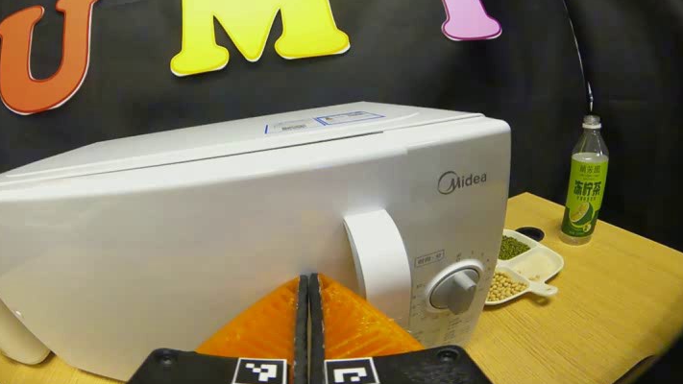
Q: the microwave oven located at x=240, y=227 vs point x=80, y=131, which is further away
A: point x=80, y=131
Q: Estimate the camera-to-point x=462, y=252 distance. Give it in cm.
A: 16.9
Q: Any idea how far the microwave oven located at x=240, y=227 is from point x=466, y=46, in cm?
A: 64.4
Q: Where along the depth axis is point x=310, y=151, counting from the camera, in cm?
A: 13.4
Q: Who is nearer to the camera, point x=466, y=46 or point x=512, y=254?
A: point x=512, y=254
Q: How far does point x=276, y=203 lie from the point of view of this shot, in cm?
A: 13.1
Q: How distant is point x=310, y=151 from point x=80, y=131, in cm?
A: 54.6
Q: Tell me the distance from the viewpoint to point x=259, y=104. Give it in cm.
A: 51.9
